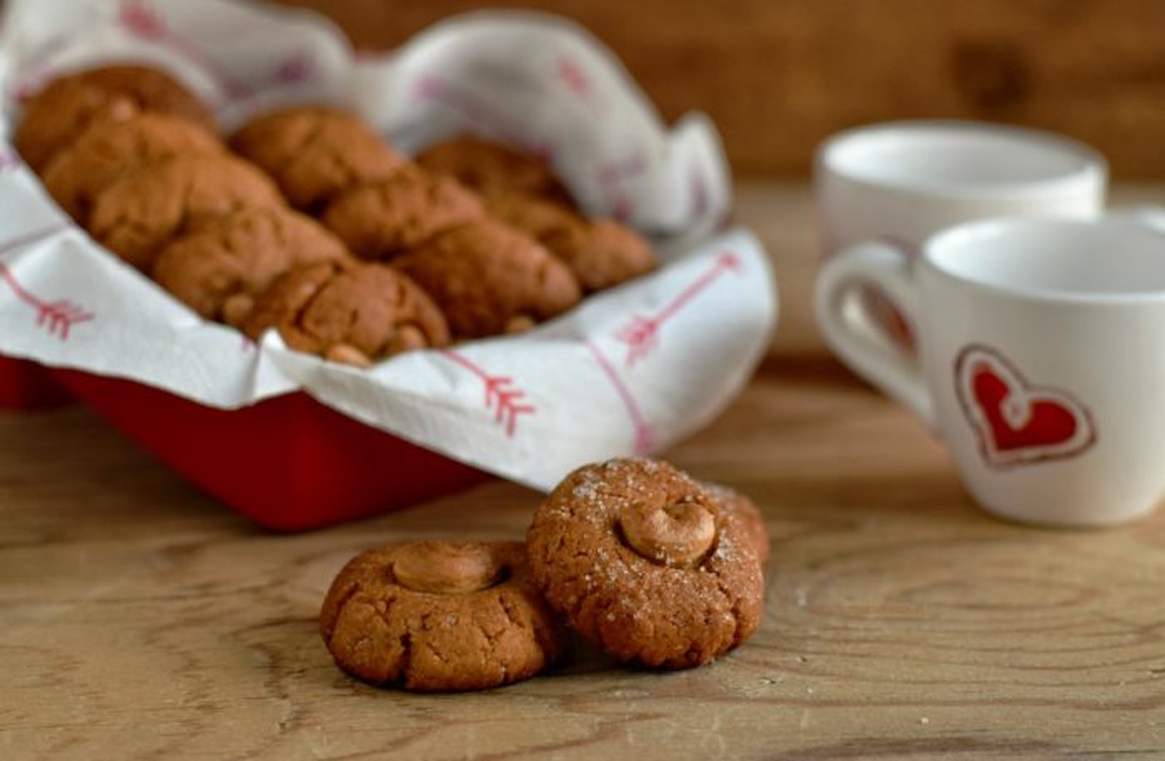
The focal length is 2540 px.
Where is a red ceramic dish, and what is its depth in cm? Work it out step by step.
Position in the image: (277, 453)
Edges: (54, 373), (486, 477)
Apparent span = sqrt((486 - 54)^2 + (477 - 373)^2) = 444 px
Real span ≈ 9.5 cm
Depth = focal length * real span / apparent span = 2540 * 9.5 / 444 = 54.3 cm
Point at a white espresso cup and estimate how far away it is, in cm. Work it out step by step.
Position in the image: (944, 185)
Edges: (817, 202), (1104, 162)
Apparent span = sqrt((1104 - 817)^2 + (202 - 162)^2) = 290 px
Real span ≈ 7.4 cm
Depth = focal length * real span / apparent span = 2540 * 7.4 / 290 = 64.8 cm
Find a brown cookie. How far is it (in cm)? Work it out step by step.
Position in the image: (440, 616)
Edges: (320, 611), (556, 623)
Apparent span = sqrt((556 - 320)^2 + (623 - 611)^2) = 236 px
Real span ≈ 4.5 cm
Depth = focal length * real span / apparent span = 2540 * 4.5 / 236 = 48.4 cm
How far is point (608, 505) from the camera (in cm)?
49.1
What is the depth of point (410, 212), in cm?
58.7
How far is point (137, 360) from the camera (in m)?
0.528
